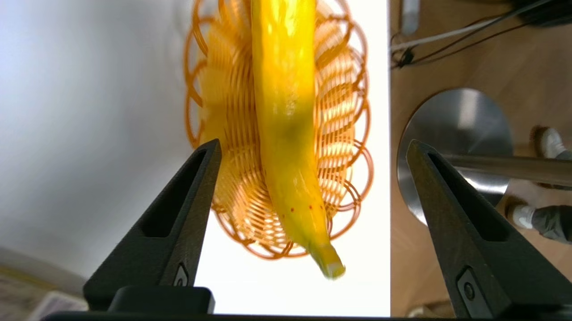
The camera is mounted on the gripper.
- The yellow-orange wicker basket at (x=344, y=89) — depth in centimeters? Use a full sentence.
- The estimated depth of the yellow-orange wicker basket at (x=344, y=89) from the camera is 20.3 cm.
- Range to point (x=43, y=97) in centimeters? Use a full sentence.
- The depth of point (x=43, y=97) is 19.5 cm.
- Tell me the distance from the viewpoint to the yellow banana at (x=286, y=129). In centimeters, please. Use a full sentence.
- The yellow banana at (x=286, y=129) lies at roughly 17.4 cm from the camera.
- I'd like to know which is nearer the camera: point (x=29, y=179) or point (x=280, y=276). Use a full sentence.
- For point (x=29, y=179) versus point (x=280, y=276), closer to the camera is point (x=29, y=179).
- Estimate the distance between the camera and point (x=493, y=195). In centimeters, please. Use a full sentence.
- In camera coordinates, point (x=493, y=195) has a depth of 118.2 cm.
- I'm trying to figure out if point (x=241, y=35) or point (x=424, y=21) is closer to the camera. Which? Use a full sentence.
- In this photo, of point (x=241, y=35) and point (x=424, y=21), the one closer to the camera is point (x=241, y=35).
- How far off is point (x=431, y=106) from whoever took this picture in centimeters? Use a full sentence.
- From where the picture was taken, point (x=431, y=106) is about 105.6 cm away.
